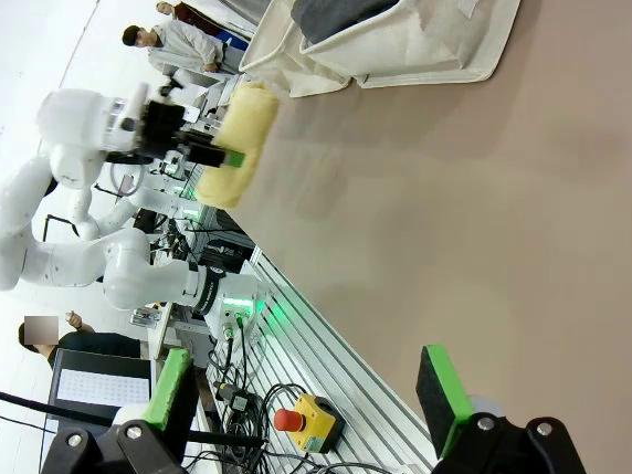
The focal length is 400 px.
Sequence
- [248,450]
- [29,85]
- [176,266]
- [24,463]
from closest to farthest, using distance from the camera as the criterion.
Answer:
[248,450]
[176,266]
[24,463]
[29,85]

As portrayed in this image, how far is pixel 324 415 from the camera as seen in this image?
0.61 meters

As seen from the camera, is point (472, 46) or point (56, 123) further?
point (56, 123)

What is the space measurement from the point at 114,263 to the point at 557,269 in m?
0.87

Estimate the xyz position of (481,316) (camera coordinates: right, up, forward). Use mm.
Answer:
(136, -64, 308)

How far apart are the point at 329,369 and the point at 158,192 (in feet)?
5.53

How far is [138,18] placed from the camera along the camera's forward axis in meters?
4.31

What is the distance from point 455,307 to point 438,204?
10.9 centimetres

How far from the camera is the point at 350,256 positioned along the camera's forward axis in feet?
1.62

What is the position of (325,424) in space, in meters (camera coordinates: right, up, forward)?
(0.016, -0.305, 0.607)

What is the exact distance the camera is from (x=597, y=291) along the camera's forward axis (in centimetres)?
22.7

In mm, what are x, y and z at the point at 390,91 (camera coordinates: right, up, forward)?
(102, 201, 524)

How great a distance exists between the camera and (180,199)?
81.23 inches

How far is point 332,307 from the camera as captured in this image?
494 mm

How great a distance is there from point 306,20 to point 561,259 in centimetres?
40.9

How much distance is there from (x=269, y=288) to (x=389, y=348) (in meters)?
0.66

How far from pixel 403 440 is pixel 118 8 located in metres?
5.57

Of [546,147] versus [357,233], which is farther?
[357,233]

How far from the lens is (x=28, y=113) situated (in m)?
3.88

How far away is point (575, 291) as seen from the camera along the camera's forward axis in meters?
0.24

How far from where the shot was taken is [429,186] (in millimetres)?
410

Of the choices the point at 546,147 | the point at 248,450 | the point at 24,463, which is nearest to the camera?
the point at 546,147

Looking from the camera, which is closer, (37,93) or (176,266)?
(176,266)
